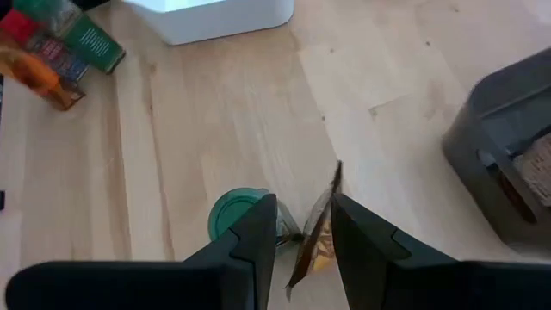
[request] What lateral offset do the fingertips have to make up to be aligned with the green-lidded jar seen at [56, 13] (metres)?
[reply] Something like 0.248 metres to the left.
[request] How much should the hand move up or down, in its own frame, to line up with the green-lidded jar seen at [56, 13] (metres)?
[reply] Move the gripper 0.094 metres up.
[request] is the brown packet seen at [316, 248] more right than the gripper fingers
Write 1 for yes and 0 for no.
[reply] 1
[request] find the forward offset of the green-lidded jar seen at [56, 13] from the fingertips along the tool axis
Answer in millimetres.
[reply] The green-lidded jar seen at [56, 13]: 235 millimetres.
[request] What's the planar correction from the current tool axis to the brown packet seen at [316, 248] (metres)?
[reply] Move 0.014 metres to the right and 0.059 metres down.
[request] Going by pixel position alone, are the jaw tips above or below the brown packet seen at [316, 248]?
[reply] The jaw tips appear above the brown packet seen at [316, 248] in the camera image.
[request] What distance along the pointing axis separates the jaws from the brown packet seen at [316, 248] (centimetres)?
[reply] I'd say 4.6 centimetres.
